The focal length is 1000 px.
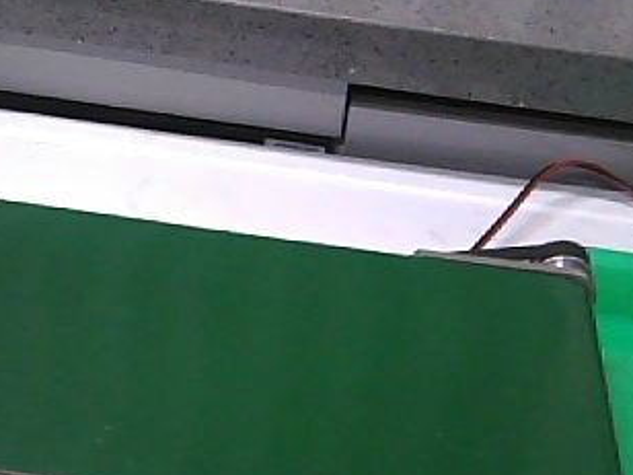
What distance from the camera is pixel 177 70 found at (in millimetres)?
571

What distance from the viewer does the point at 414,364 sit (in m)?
0.39

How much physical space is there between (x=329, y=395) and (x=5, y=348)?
4.86 inches

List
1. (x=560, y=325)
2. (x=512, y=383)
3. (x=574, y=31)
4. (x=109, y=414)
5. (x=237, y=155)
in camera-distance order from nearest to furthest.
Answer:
(x=109, y=414)
(x=512, y=383)
(x=560, y=325)
(x=574, y=31)
(x=237, y=155)

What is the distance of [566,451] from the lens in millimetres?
357

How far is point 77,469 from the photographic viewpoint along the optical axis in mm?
336

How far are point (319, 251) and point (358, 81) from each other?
0.15 metres

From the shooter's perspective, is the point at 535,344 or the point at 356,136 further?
the point at 356,136

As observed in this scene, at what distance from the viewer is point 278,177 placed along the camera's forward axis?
0.57 metres

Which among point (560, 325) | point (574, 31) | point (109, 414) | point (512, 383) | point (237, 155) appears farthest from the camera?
point (237, 155)

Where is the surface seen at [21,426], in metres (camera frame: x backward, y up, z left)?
(-0.347, -0.066, 0.104)

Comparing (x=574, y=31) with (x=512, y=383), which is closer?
(x=512, y=383)

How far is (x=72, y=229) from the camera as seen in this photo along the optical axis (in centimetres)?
43.2

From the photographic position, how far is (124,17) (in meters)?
0.54

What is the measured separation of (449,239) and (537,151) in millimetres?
79

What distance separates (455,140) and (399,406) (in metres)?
0.24

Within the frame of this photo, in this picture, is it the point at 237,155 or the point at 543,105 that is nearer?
the point at 543,105

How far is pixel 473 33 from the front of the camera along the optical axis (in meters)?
0.53

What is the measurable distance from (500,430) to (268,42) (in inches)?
10.48

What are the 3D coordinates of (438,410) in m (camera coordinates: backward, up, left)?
(-0.369, -0.064, -0.045)

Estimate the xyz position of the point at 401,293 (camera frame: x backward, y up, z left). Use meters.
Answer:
(-0.419, -0.023, -0.036)

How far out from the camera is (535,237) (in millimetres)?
547

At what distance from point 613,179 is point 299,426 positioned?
0.29 metres
